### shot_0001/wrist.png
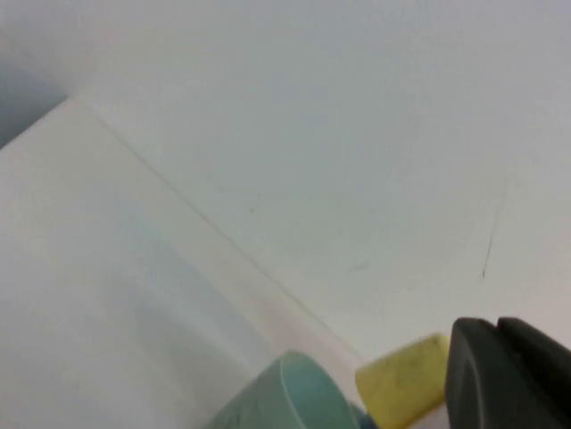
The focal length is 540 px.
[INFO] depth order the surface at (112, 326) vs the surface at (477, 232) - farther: The surface at (477, 232)
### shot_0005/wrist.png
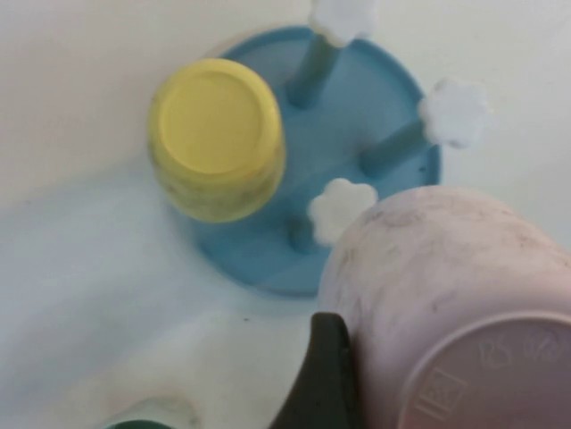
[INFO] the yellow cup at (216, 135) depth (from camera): 0.222m
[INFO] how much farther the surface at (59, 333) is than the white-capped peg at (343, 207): 0.139m
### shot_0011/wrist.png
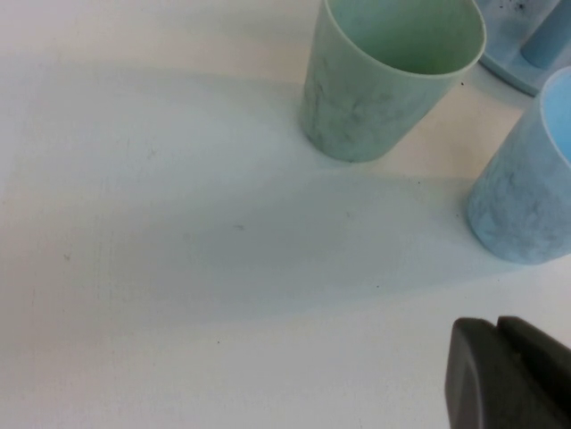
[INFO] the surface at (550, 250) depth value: 0.277m
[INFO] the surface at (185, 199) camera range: 0.286m
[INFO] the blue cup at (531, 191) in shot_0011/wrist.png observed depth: 0.253m
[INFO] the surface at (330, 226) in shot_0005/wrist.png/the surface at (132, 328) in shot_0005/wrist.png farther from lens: The surface at (132, 328) in shot_0005/wrist.png
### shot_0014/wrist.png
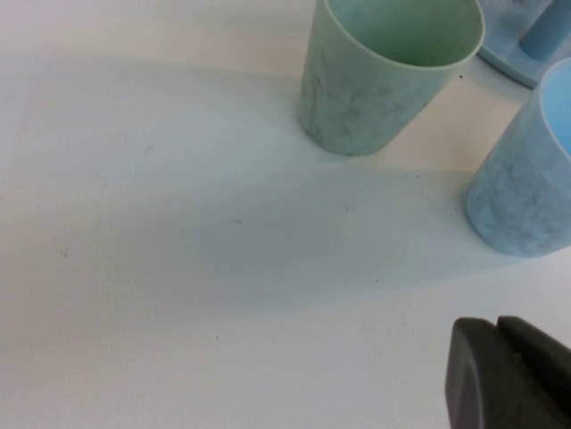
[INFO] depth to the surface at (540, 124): 0.237m
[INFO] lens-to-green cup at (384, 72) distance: 0.238m
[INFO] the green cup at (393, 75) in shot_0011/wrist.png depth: 0.237m
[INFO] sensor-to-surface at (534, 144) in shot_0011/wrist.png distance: 0.243m
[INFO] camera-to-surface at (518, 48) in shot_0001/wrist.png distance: 0.527m
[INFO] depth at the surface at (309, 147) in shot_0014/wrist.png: 0.313m
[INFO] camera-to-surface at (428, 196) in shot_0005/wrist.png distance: 0.143m
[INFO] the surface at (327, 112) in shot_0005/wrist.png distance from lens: 0.378m
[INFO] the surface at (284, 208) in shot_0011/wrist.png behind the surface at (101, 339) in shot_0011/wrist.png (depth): 0.051m
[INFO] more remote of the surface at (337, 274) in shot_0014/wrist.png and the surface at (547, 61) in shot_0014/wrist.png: The surface at (547, 61) in shot_0014/wrist.png
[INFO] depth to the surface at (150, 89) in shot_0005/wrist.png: 0.385m
